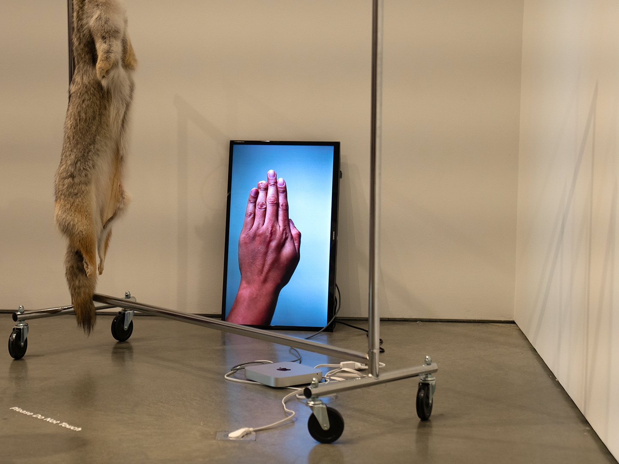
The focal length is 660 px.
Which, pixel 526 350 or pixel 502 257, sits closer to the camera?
pixel 526 350

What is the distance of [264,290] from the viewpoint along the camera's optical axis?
4.07 m

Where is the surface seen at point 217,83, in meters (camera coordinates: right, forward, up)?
(-0.60, 4.25, 0.97)

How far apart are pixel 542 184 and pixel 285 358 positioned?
159 cm

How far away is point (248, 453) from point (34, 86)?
3185 mm

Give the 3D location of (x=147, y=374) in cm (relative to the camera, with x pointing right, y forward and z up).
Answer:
(-75, 302, -66)

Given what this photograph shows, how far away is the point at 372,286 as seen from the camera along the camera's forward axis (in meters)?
2.32

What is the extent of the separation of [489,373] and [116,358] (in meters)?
1.82

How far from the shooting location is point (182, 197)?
169 inches

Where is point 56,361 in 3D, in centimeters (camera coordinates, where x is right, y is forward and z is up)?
(-126, 321, -64)

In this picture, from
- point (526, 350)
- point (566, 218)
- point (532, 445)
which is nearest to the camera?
point (532, 445)

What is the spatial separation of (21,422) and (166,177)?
2.19 metres

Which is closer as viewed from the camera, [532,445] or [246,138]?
[532,445]

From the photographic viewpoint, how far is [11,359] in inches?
128

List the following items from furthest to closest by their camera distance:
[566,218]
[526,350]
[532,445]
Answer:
[526,350]
[566,218]
[532,445]

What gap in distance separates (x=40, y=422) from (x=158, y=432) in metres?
0.47

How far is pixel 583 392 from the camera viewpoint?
2.59 metres

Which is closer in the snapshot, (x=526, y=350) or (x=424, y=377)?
(x=424, y=377)

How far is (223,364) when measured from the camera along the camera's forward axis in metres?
3.20

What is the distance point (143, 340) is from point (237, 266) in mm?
766

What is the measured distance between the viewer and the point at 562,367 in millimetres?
2917

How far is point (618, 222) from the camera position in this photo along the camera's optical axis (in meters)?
2.20

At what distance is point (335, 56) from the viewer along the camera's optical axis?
13.8 feet
